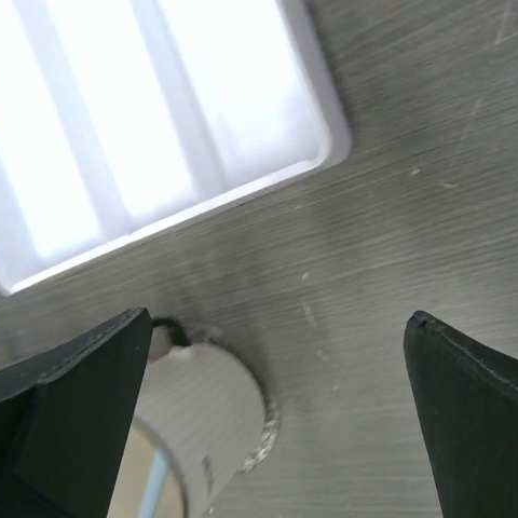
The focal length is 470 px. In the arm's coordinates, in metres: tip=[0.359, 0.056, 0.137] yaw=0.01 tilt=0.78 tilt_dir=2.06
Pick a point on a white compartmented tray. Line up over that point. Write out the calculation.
White compartmented tray: pixel (124, 112)
Where the gripper would land: (369, 257)
Offset right in the picture ≈ -0.163 m
Offset up in the picture ≈ 0.085 m
Picture right, in the arm's axes = (cos(yaw), sin(yaw)) = (cos(0.01), sin(0.01)) = (1.000, 0.010)
Picture up, in the arm's axes = (-sin(yaw), cos(yaw)) = (-0.010, 1.000)
Move = offset right × picture right + offset up × picture up = -0.163 × (1.000, 0.010) + 0.085 × (-0.010, 1.000) = (-0.164, 0.083) m
Goal = tip + move = (0.359, 0.056) + (-0.164, 0.083) = (0.195, 0.139) m
Distance to move = √((-0.164)² + 0.083²) = 0.184 m
Lined up before moving (within 0.02 m)? 0.184 ≥ 0.02, so no
